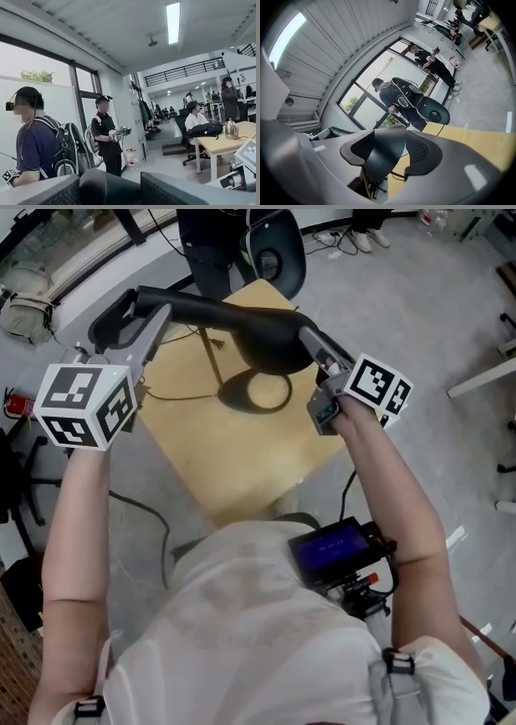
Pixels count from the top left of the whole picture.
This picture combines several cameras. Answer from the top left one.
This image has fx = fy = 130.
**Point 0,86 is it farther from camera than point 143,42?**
no

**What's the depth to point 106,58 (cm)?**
approximately 311 centimeters

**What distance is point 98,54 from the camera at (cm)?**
approximately 268 centimeters

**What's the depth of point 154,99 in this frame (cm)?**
approximately 509 centimeters

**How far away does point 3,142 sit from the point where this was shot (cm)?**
approximately 88 centimeters

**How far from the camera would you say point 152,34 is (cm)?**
approximately 272 centimeters

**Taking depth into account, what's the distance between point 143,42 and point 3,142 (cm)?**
approximately 325 centimeters

